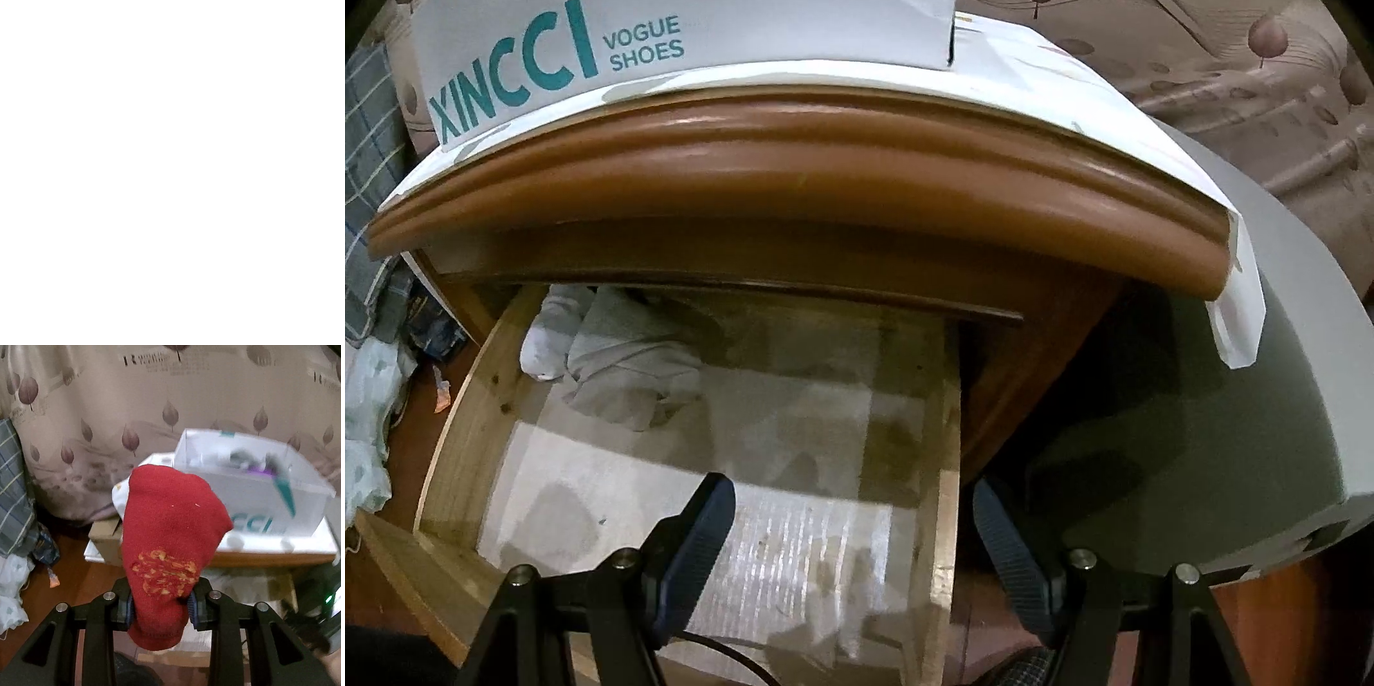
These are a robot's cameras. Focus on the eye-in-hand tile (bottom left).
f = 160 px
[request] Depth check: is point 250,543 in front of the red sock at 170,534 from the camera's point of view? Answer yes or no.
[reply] No.
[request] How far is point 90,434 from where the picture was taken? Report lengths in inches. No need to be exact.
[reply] Roughly 19 inches.
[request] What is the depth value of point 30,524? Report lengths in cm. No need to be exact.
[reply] Roughly 57 centimetres.
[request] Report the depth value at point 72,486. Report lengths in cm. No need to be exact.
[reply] Roughly 62 centimetres.
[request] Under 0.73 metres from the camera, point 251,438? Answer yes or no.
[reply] Yes.
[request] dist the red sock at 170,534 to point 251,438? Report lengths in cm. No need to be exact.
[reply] Roughly 40 centimetres.
